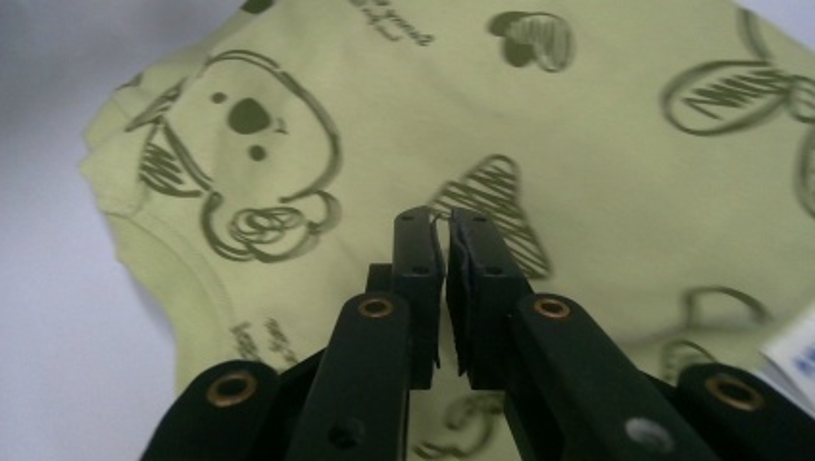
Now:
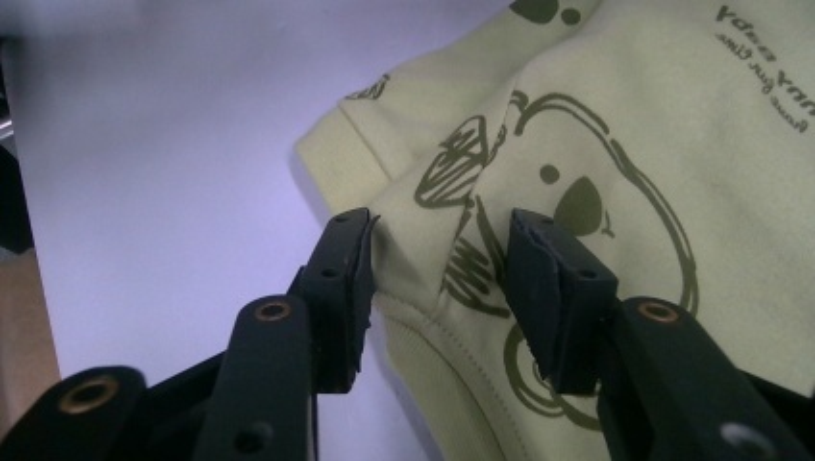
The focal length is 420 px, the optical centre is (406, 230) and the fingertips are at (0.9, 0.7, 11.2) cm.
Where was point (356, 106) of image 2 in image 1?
[122, 94]
